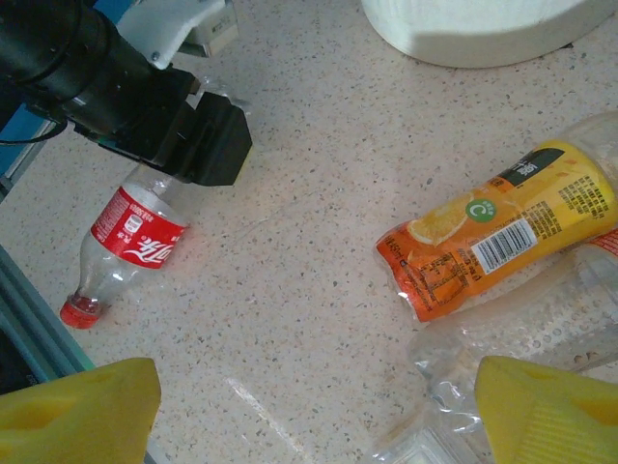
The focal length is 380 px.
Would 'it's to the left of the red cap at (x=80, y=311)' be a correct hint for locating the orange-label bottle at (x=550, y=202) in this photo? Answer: No.
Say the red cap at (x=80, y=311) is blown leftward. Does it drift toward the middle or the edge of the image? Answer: The edge.
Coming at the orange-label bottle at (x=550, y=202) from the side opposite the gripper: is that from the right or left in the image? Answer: Right.
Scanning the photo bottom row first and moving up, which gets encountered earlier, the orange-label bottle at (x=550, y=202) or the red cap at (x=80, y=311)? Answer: The red cap.
